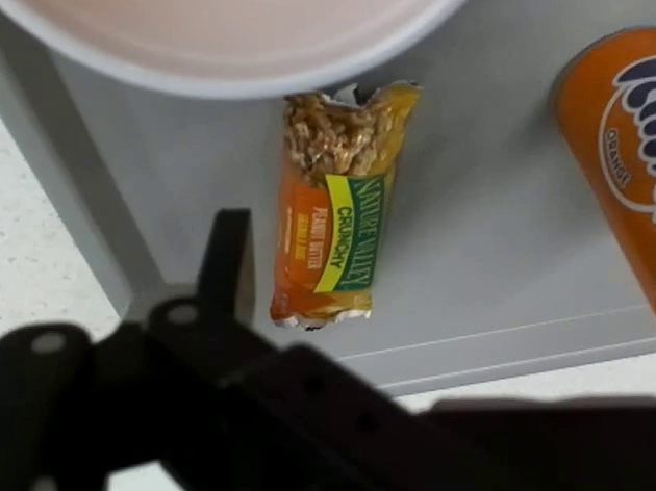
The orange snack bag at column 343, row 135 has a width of 4 cm.
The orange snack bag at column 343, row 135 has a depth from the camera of 27 cm.
